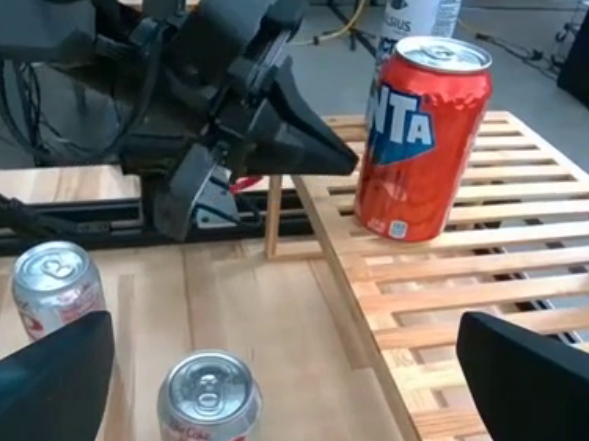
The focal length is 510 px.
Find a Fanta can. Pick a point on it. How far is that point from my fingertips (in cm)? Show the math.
Where the fingertips would meet: at (302, 339), depth ≈ 10.9 cm
Fanta can: at (420, 138), depth ≈ 29.7 cm
Forward = object depth - fingertip depth = 29.7 - 10.9 = 18.8 cm
Right of the fingertips ≈ 8.7 cm
Down from the fingertips ≈ -8.4 cm
Total distance = √(forward² + right² + down²) = √(18.8² + 8.7² + (-8.4)²) = 22.4 cm
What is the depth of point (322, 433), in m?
0.424
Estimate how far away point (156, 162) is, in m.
0.539
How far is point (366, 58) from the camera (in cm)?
347.7
